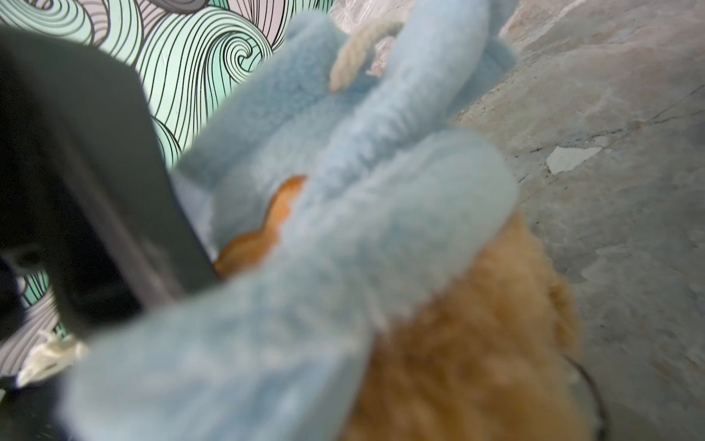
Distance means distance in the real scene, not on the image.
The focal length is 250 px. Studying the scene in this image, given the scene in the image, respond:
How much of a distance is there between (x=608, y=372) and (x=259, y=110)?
0.146m

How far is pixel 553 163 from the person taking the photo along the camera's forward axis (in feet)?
0.428

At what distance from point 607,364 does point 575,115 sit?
112 mm

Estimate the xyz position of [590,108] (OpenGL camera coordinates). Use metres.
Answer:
(0.118, 0.053, -0.128)

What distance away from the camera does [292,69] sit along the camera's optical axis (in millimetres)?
68

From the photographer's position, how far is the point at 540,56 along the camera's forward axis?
6.28 inches

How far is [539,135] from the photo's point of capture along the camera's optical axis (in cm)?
14.1

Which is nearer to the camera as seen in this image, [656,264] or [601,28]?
[656,264]

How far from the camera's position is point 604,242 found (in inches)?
4.16

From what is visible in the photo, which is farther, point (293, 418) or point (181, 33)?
point (181, 33)

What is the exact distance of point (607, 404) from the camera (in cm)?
8.8

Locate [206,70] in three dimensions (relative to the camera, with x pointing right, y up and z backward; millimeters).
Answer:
(-321, 283, -508)

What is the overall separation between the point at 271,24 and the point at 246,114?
62.7 cm

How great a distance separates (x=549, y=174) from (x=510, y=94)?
0.064m

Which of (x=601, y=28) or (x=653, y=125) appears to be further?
(x=601, y=28)

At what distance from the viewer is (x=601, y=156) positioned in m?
0.118

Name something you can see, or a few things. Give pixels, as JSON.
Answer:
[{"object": "garment", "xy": [305, 305]}]

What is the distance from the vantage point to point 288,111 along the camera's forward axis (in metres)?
0.068
